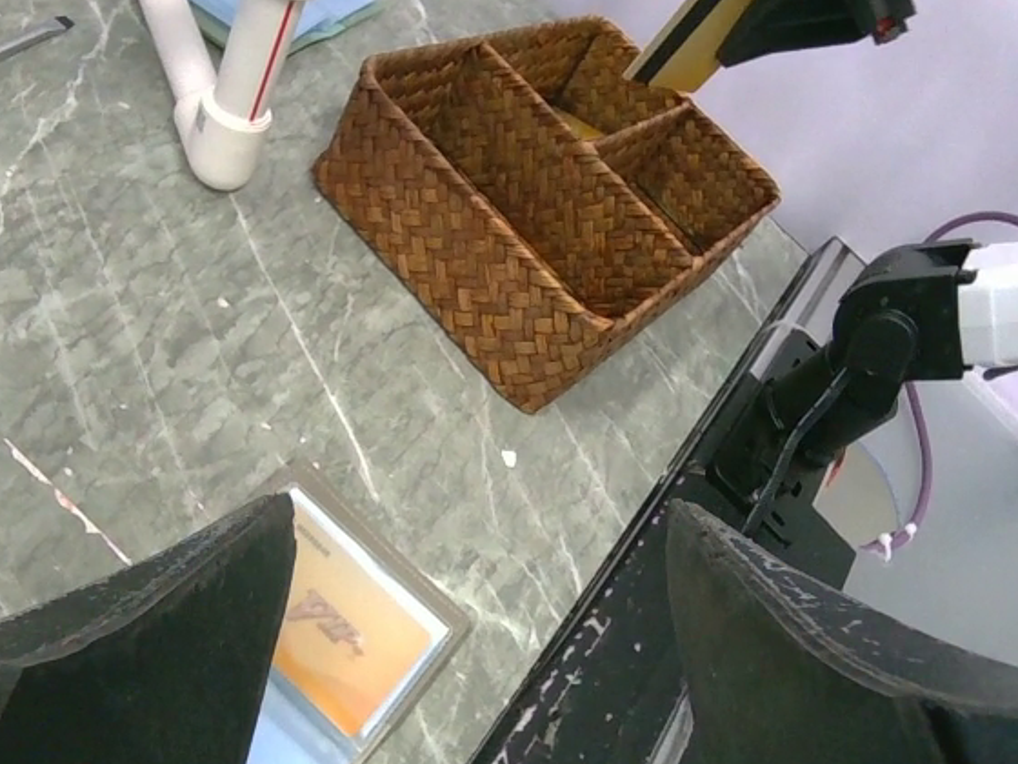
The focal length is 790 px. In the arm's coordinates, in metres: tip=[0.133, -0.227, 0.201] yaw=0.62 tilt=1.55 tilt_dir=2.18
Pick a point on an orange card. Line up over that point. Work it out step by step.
Orange card: at (355, 643)
Spot straight below the gripper: (243, 748)
Offset right in the image ≈ 0.032 m
Offset up in the image ≈ 0.042 m
Image right, in the arm's axes = (cos(yaw), sin(yaw)) = (cos(0.62), sin(0.62)) = (0.814, 0.581)
Image up, in the arm's axes = (-sin(yaw), cos(yaw)) = (-0.581, 0.814)
Move = offset right × image right + offset up × image up = 0.032 × (0.814, 0.581) + 0.042 × (-0.581, 0.814) = (0.002, 0.053) m
New position = tip + move = (0.133, -0.227) + (0.002, 0.053) = (0.135, -0.174) m
Length of the move = √(0.002² + 0.053²) = 0.053 m
Lined up before moving (within 0.02 m)? 0.053 ≥ 0.02, so no
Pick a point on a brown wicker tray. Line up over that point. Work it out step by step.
Brown wicker tray: at (537, 180)
Spot straight below the gripper: (243, 748)
Offset right in the image ≈ 0.094 m
Offset up in the image ≈ 0.335 m
Image right, in the arm's axes = (cos(yaw), sin(yaw)) = (cos(0.62), sin(0.62)) = (0.814, 0.581)
Image up, in the arm's axes = (-sin(yaw), cos(yaw)) = (-0.581, 0.814)
Move = offset right × image right + offset up × image up = 0.094 × (0.814, 0.581) + 0.335 × (-0.581, 0.814) = (-0.118, 0.327) m
New position = tip + move = (0.133, -0.227) + (-0.118, 0.327) = (0.015, 0.100) m
Length of the move = √((-0.118)² + 0.327²) = 0.348 m
Lined up before moving (within 0.02 m)? 0.348 ≥ 0.02, so no
